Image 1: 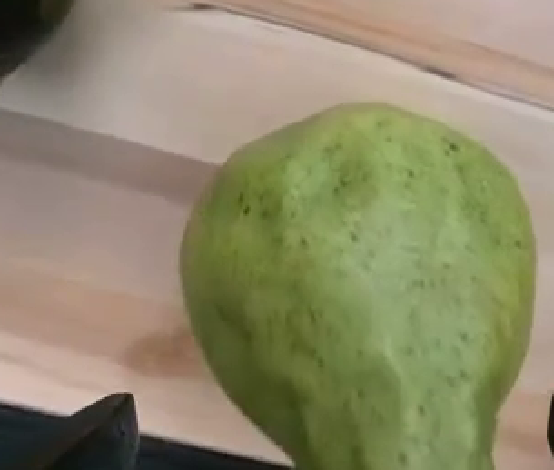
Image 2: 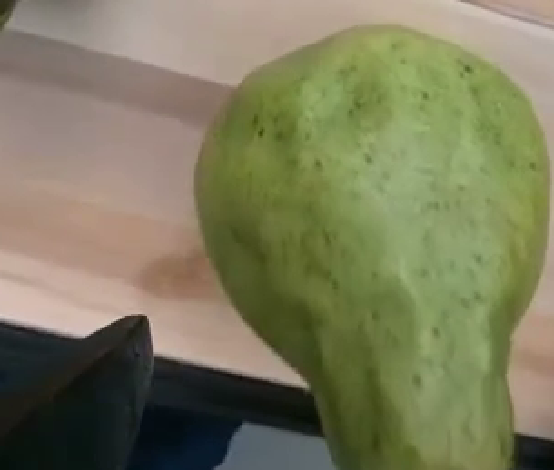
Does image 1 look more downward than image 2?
no

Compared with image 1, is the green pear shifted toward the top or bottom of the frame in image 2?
top

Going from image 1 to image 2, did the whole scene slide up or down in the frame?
up

